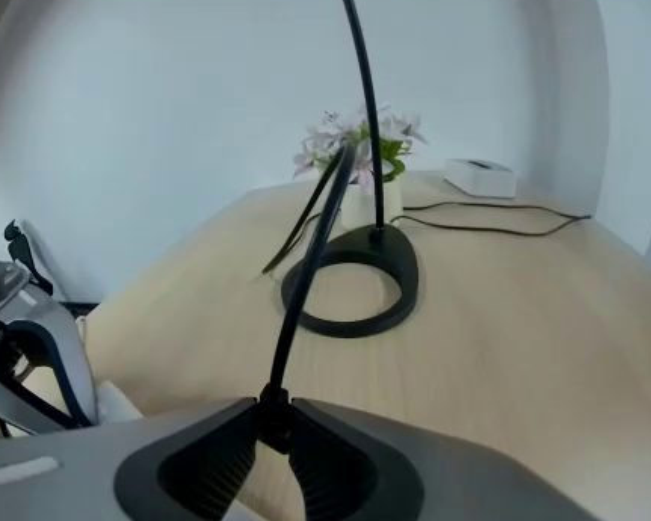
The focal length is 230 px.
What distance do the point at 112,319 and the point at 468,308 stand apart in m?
0.445

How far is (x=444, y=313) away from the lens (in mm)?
208

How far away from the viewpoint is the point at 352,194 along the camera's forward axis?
0.347 meters

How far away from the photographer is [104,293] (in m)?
1.369

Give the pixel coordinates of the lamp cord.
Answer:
(301, 283)

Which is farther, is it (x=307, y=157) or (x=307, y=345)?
(x=307, y=157)

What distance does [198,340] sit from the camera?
19.6 centimetres

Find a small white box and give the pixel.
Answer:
(481, 177)

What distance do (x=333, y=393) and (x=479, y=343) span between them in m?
0.130

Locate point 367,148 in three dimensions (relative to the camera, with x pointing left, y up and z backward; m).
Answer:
(-0.058, 0.145, -0.292)

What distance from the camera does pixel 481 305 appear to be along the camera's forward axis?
0.694ft

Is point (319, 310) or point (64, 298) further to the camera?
point (64, 298)

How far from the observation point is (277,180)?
877 mm

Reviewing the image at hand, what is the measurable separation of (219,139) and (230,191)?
8.46 inches

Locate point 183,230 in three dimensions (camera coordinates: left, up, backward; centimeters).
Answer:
(70.7, 17.1, -100.9)

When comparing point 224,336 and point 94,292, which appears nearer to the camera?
point 224,336

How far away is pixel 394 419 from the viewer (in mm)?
128

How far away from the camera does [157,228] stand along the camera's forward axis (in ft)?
3.316

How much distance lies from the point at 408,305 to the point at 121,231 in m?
1.536
